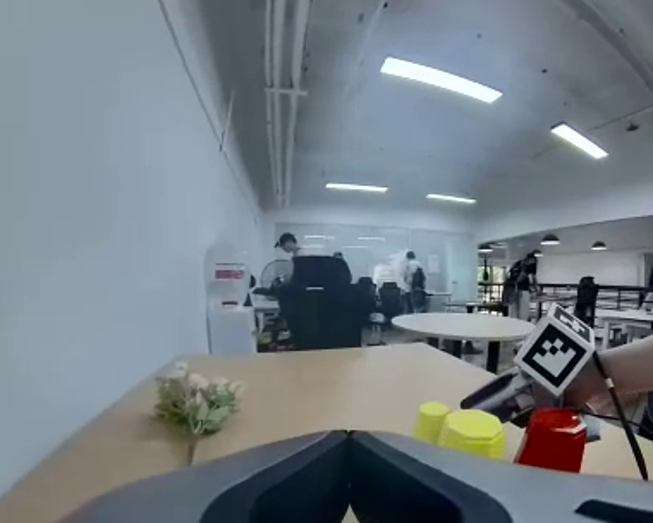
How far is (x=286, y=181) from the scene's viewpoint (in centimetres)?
432.5

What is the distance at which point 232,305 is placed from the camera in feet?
5.678

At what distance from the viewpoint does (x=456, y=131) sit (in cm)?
403.5

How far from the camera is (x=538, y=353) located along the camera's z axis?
0.212 metres

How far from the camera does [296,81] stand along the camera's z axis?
6.801 feet

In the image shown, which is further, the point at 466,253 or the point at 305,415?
the point at 466,253

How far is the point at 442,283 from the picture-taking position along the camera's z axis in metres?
5.567

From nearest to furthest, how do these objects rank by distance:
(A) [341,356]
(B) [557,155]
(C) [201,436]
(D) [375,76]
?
1. (C) [201,436]
2. (A) [341,356]
3. (D) [375,76]
4. (B) [557,155]

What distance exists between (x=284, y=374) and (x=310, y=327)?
2.199 ft

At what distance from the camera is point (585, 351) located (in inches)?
7.10

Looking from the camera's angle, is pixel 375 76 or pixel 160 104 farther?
pixel 375 76

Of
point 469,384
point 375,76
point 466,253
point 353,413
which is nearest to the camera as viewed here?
point 353,413

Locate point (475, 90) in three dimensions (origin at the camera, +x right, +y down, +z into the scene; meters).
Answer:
(1.330, -1.657, 2.030)

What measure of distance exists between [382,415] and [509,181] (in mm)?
6387

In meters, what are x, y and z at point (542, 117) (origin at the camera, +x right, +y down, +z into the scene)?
(3.224, -2.372, 3.060)

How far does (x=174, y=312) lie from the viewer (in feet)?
3.822

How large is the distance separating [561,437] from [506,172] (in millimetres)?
6595

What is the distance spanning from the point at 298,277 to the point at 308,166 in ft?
15.141

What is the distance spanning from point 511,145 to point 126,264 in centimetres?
564.8

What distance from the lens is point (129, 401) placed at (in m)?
0.490

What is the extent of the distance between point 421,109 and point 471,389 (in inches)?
166.02

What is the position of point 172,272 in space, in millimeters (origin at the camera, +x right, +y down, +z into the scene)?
(-747, 37, 1183)

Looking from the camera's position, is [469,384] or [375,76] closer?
[469,384]
